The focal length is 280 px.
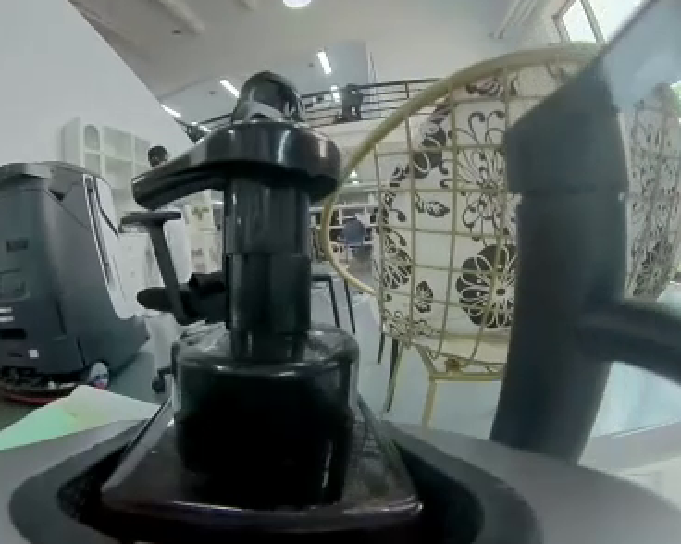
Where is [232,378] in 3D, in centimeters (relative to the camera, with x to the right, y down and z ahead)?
(-2.7, 2.8, 6.5)

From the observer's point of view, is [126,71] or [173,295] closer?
[173,295]

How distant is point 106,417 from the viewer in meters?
0.160

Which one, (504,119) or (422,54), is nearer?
(504,119)

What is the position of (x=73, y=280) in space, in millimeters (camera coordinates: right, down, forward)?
(-1074, 23, 806)

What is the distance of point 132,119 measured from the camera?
2.451m

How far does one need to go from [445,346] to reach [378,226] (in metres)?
0.158

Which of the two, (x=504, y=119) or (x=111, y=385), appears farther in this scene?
(x=111, y=385)

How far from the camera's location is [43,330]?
2.231 ft

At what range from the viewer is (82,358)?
797mm

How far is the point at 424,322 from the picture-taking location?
0.315 m

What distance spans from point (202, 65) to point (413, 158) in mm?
6951

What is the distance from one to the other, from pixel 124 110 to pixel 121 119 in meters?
0.162

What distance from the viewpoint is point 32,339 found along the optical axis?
657 mm

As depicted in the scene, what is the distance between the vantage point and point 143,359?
122.3 centimetres

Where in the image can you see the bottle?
[256, 370]

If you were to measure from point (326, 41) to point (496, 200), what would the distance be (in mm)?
6278

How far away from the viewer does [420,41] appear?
4.653m
